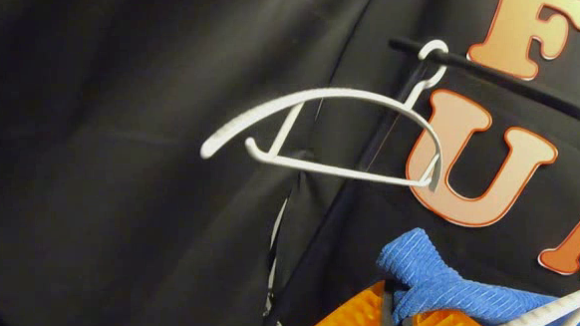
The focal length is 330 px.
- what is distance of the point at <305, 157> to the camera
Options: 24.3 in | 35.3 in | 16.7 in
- 35.3 in
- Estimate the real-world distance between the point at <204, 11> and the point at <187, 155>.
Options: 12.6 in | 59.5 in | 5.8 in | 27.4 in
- 12.6 in
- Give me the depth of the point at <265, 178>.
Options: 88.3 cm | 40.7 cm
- 88.3 cm
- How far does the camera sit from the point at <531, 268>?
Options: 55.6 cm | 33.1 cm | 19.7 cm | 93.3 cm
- 55.6 cm
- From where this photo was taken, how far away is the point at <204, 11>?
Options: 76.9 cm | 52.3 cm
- 52.3 cm
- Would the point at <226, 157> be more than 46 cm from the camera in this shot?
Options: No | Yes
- Yes
